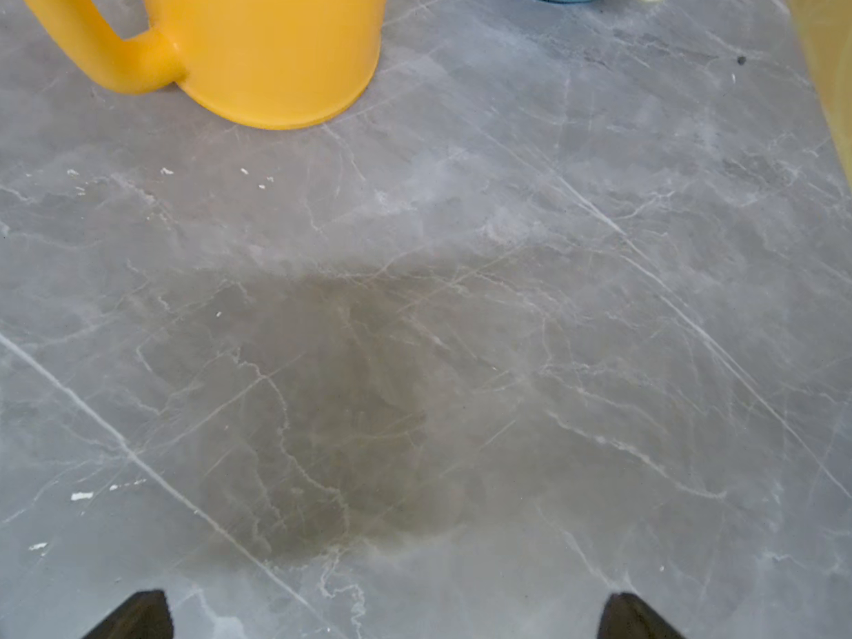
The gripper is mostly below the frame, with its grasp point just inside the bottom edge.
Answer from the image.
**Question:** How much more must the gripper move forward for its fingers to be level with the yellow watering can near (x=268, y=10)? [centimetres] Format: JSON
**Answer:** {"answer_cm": 11.4}

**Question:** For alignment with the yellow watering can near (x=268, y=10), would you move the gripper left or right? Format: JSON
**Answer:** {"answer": "left"}

